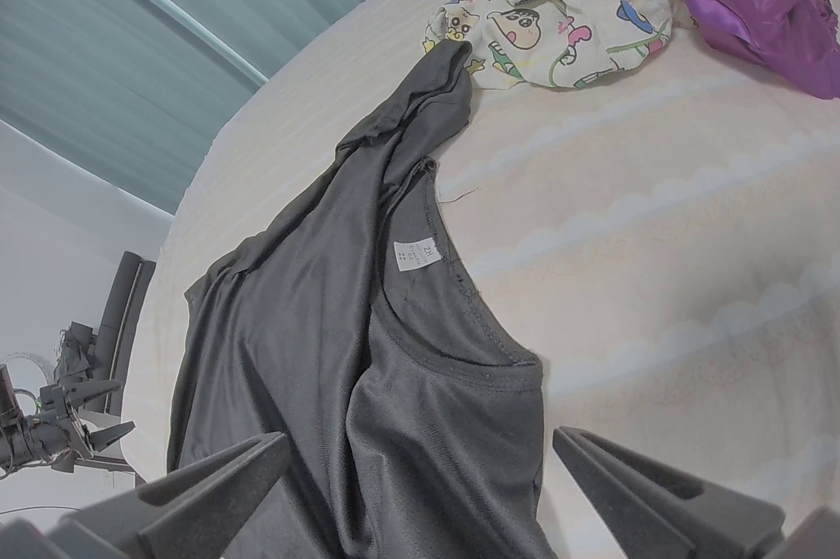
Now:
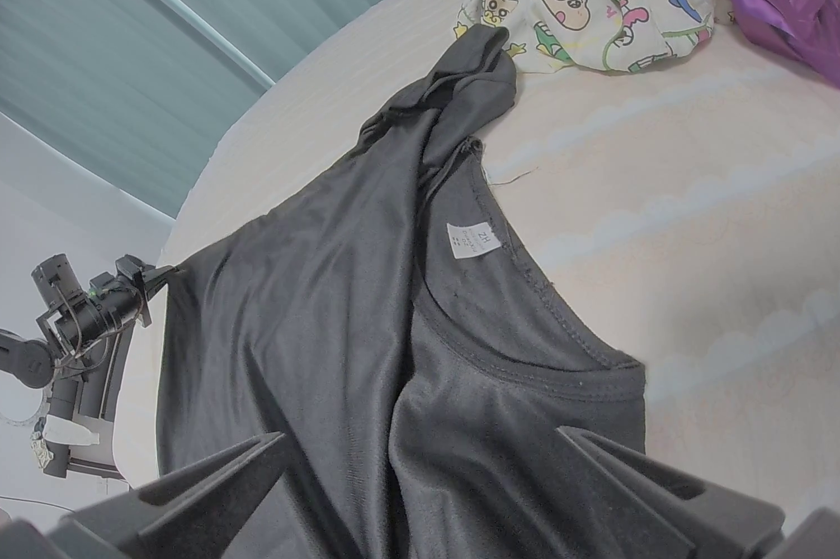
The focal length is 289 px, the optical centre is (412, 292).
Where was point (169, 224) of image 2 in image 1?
[168, 220]
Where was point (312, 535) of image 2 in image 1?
[291, 497]
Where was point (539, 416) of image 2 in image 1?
[455, 400]
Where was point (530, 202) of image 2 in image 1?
[469, 220]
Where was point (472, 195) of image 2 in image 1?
[423, 212]
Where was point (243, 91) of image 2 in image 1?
[237, 89]
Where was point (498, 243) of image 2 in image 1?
[439, 256]
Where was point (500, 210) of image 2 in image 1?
[444, 227]
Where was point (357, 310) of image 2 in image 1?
[329, 311]
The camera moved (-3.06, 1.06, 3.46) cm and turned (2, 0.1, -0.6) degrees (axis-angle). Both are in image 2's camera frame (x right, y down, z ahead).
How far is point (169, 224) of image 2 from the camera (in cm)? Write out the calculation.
Match in image 1: (168, 220)
Lens distortion: too large to triangulate
Estimated depth ~ 197.0 cm
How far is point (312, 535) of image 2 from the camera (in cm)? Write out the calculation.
Match in image 1: (291, 497)
Lens distortion: too large to triangulate
Estimated depth ~ 13.4 cm
